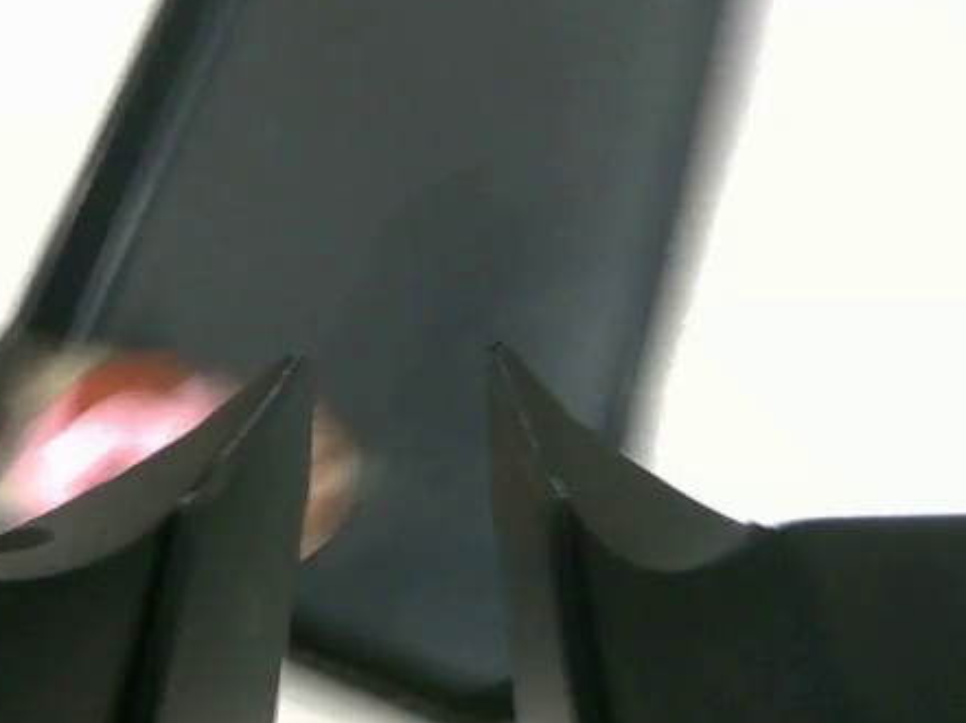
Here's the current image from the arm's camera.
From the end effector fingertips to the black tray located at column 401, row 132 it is 0.213 metres.
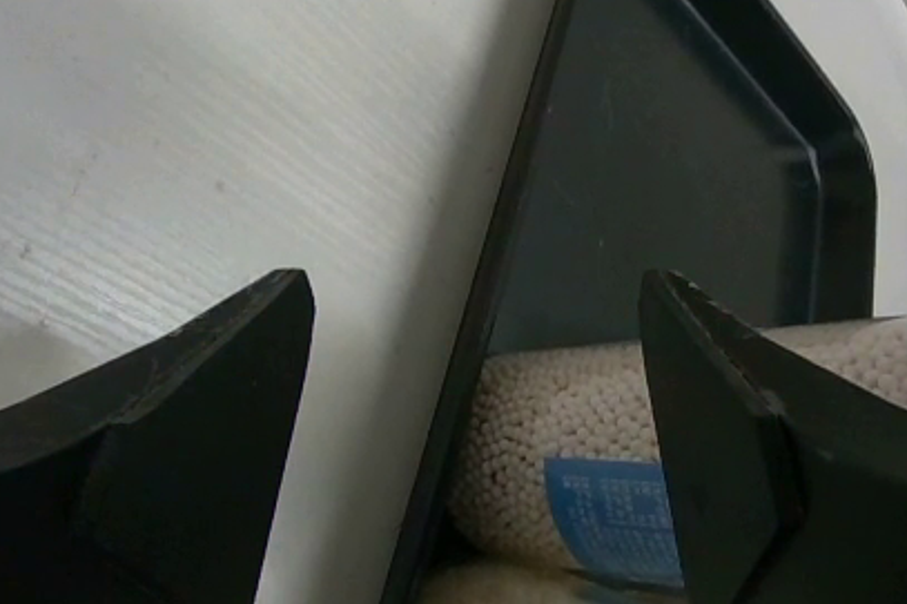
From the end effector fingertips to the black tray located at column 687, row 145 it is 0.236 metres.
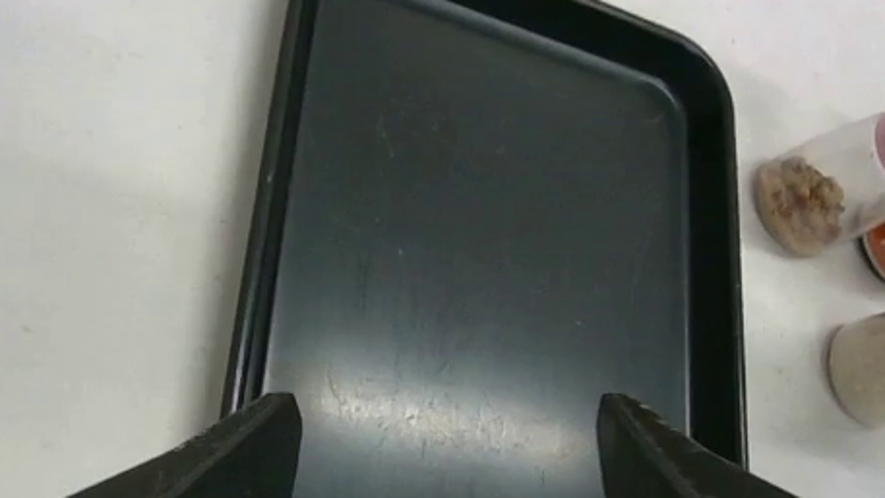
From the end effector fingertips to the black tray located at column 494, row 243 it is 0.213 metres.
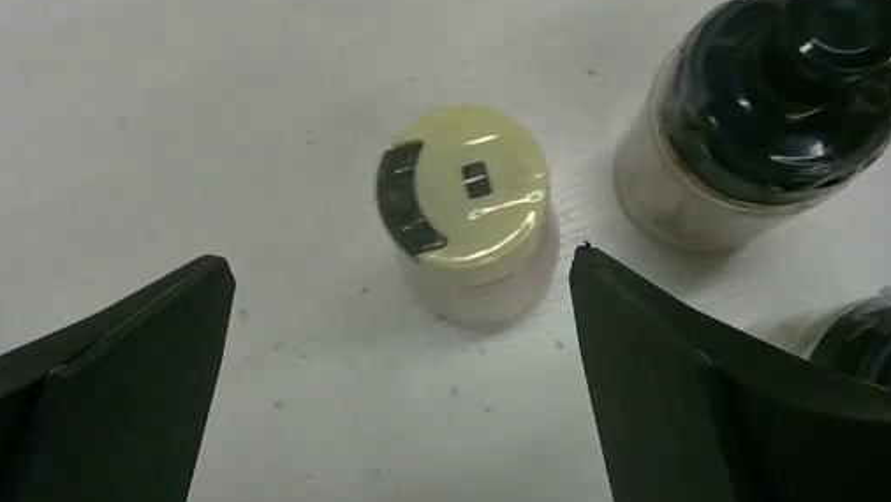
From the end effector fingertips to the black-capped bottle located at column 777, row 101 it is 0.104 metres.
